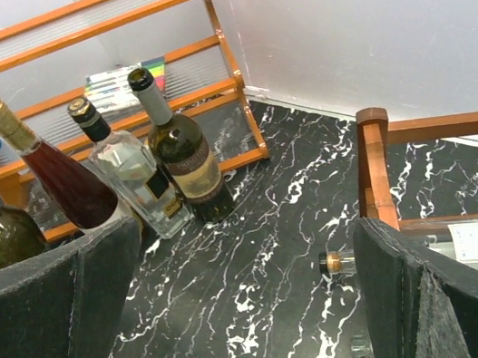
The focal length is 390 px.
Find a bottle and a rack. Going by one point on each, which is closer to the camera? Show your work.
Bottle: at (177, 142), depth: about 51.0 cm
Rack: at (203, 75), depth: about 66.0 cm
Compare the depths: 51.0 < 66.0
Answer: bottle
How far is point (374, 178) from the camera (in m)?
0.359
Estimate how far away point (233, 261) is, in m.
0.612
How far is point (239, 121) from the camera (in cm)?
78.4
